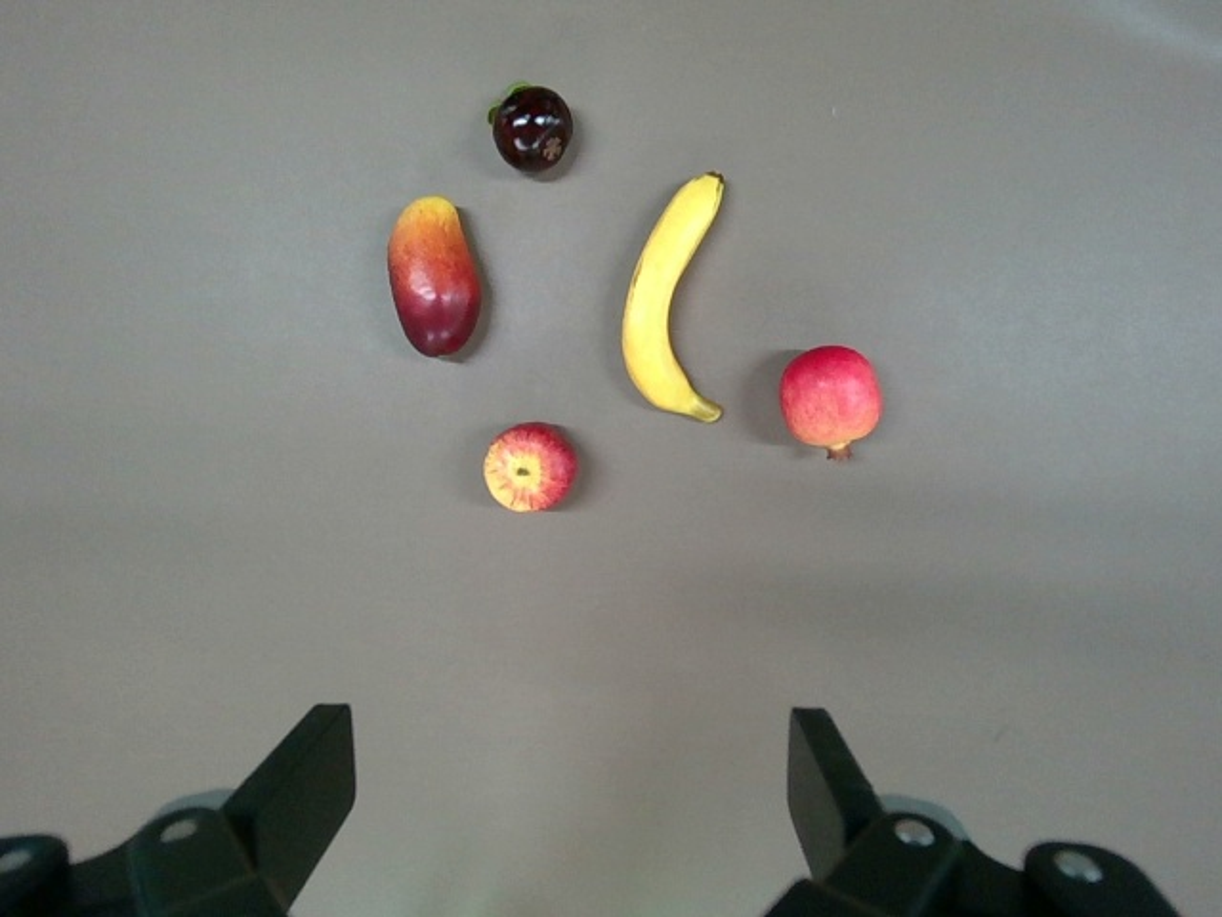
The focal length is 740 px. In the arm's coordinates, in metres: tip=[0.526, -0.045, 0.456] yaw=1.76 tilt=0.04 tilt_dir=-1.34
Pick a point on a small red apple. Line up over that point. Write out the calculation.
Small red apple: pixel (531, 459)
Going straight down, the gripper lands at: (626, 490)
Error right in the picture ≈ -0.069 m
Error up in the picture ≈ 0.033 m
Picture right, in the arm's axes = (cos(yaw), sin(yaw)) = (cos(1.76), sin(1.76)) = (-0.188, 0.982)
Picture up, in the arm's axes = (-sin(yaw), cos(yaw)) = (-0.982, -0.188)
Move = error right × picture right + error up × picture up = -0.069 × (-0.188, 0.982) + 0.033 × (-0.982, -0.188) = (-0.019, -0.074) m
Goal = tip + move = (0.526, -0.045) + (-0.019, -0.074) = (0.507, -0.119) m
Distance to move = √((-0.019)² + (-0.074)²) = 0.076 m
Lined up to begin with (within 0.02 m)? 0.076 ≥ 0.02, so no
